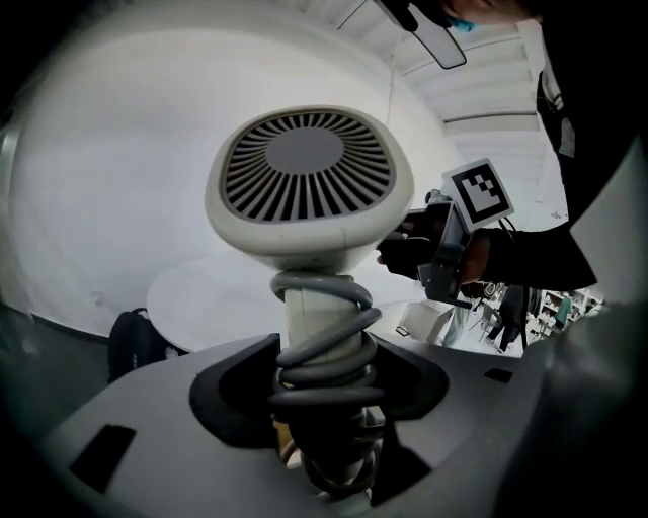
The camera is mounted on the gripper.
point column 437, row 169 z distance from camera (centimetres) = 121
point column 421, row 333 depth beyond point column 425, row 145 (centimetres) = 26
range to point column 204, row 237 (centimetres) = 58
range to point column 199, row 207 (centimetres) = 53
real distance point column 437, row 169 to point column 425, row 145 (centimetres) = 32
